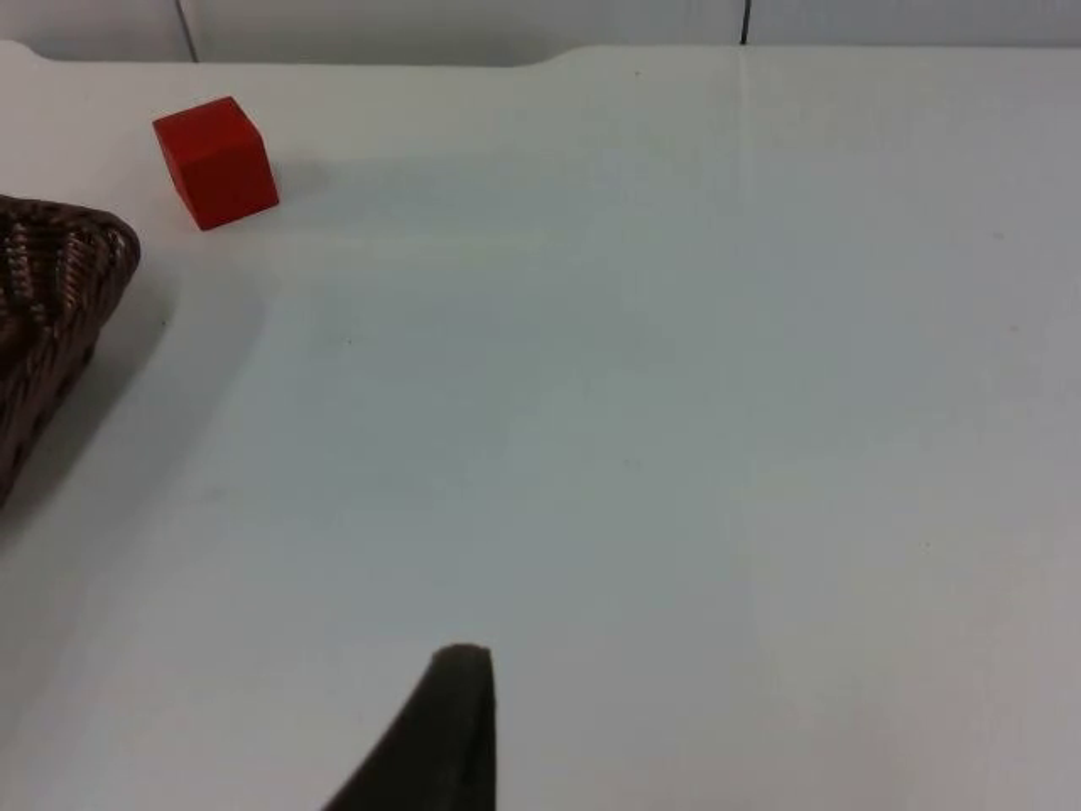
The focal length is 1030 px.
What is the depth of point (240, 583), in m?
0.45
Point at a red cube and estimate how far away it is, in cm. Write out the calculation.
Location: (213, 161)
Endpoints: (198, 105), (238, 218)
Size in pixels = sqrt((238 - 198)^2 + (218 - 105)^2) = 120 px
Real size ≈ 6.7 cm
Distance from the camera = focal length * real size / size in pixels = 1030 * 6.7 / 120 = 57.5 cm
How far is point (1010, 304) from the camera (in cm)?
55.0
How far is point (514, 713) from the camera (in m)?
0.41
